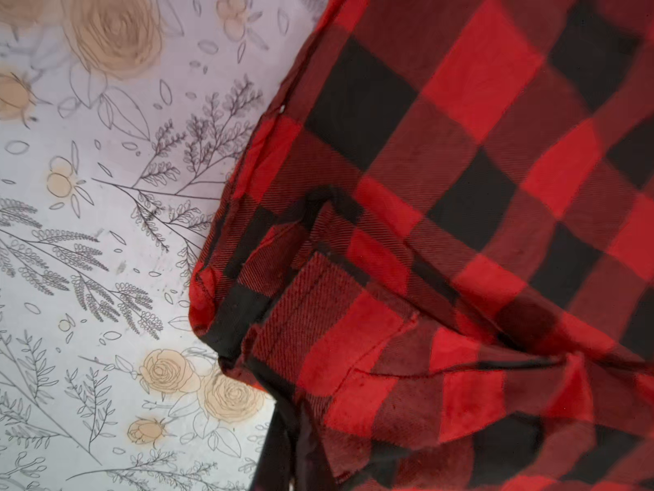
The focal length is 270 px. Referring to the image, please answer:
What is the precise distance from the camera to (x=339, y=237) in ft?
0.460

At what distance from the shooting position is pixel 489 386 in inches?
6.30

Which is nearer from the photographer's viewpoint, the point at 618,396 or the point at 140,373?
the point at 140,373

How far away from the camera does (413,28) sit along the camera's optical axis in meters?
0.135

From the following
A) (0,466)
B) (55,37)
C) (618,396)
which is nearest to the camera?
(55,37)

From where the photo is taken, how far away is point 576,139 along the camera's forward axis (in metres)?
0.159

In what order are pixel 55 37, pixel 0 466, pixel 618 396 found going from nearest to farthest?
pixel 55 37 → pixel 0 466 → pixel 618 396

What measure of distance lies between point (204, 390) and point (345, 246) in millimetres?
115

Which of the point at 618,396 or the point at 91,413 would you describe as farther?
the point at 618,396

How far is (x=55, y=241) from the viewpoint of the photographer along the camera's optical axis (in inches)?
4.78

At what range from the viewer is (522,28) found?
141 millimetres

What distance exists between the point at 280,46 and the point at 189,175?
0.073 metres

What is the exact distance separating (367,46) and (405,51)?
18mm

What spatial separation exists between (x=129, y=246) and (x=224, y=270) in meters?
0.049

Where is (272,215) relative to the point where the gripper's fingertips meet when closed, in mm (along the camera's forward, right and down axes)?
(50, -18, -69)

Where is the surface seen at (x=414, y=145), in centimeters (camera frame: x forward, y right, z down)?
(14.2, 4.2, -4.5)

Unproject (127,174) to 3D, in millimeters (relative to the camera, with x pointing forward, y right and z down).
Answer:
(125, -98, -32)

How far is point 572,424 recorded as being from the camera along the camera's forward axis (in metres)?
0.182

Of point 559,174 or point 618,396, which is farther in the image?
point 618,396

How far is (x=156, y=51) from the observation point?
12.0 cm

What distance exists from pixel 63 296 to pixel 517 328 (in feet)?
0.830

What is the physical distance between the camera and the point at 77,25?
0.111 metres

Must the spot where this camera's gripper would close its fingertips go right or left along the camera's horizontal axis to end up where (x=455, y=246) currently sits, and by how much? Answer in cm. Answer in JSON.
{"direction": "right", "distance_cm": 7.8}

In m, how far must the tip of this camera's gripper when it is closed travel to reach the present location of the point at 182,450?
0.121

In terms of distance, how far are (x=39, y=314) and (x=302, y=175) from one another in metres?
0.152

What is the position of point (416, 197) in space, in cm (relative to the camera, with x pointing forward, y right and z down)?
(14.7, 4.4, -2.3)

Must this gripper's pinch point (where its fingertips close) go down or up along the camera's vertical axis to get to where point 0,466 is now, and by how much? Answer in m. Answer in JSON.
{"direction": "down", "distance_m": 0.064}
